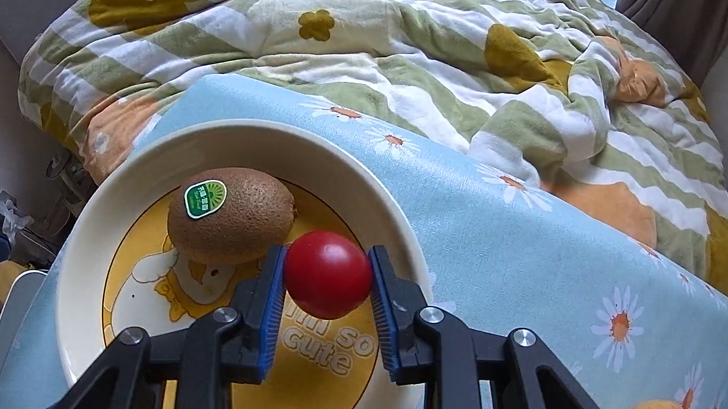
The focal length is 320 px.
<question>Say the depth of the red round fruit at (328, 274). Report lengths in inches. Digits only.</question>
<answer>4</answer>
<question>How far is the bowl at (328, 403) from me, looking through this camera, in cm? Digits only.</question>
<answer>12</answer>
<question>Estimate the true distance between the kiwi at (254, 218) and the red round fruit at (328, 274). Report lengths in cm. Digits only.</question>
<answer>5</answer>
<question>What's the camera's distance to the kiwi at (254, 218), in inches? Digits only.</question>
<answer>5</answer>
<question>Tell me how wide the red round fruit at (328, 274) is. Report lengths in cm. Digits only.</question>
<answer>3</answer>
